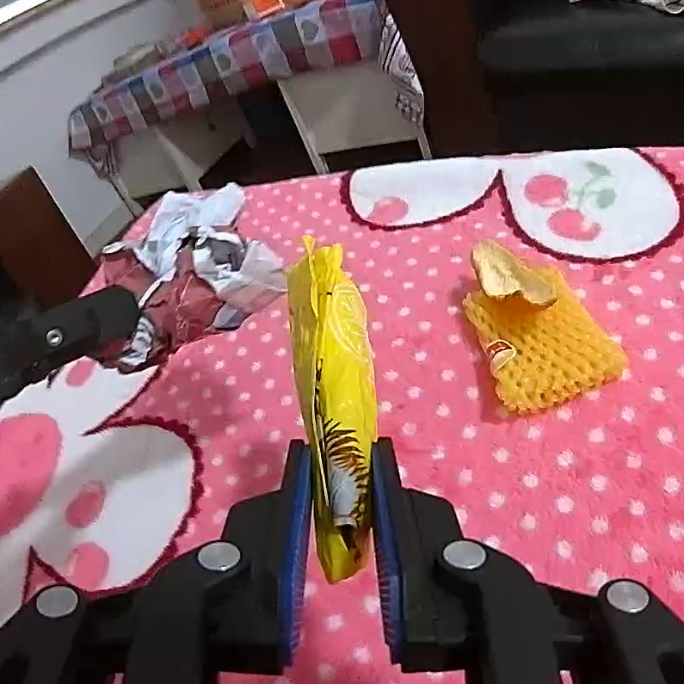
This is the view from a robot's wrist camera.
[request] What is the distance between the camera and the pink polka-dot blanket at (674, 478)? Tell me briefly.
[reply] Depth: 16.7 centimeters.
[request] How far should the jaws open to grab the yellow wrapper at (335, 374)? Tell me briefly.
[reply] Maybe 1.8 centimeters.
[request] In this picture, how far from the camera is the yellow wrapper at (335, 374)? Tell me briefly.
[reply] Close to 12.6 centimeters.
